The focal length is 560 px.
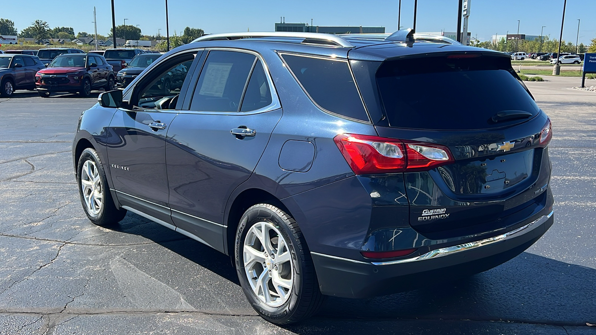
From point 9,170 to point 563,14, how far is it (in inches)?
2528

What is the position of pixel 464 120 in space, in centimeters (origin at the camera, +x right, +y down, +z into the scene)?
(96, -27, 321)

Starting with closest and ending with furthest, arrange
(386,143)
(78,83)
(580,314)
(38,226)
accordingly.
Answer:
(386,143), (580,314), (38,226), (78,83)

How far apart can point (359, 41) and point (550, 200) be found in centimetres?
173

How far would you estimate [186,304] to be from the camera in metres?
3.98

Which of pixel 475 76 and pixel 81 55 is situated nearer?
pixel 475 76

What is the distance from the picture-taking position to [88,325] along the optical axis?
12.0 ft

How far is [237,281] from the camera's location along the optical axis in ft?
14.5

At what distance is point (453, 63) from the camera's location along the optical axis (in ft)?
11.3

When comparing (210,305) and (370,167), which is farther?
(210,305)

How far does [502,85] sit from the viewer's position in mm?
3639

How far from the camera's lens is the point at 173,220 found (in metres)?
4.53

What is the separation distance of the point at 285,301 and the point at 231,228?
0.69 metres

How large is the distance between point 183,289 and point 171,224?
1.95 feet

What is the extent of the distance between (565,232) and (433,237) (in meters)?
3.09

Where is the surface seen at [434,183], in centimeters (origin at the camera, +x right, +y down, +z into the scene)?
(74, 8, 304)

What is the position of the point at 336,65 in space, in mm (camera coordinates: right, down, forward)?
(231, -606, 3335)

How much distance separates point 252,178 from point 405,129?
1.07 meters

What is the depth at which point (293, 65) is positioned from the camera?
3.61 metres

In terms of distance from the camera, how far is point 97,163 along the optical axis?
18.2ft

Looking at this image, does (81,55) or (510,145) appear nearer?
(510,145)

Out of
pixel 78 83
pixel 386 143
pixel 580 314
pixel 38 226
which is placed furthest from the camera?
pixel 78 83

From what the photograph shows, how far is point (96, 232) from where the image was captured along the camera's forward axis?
18.5 feet
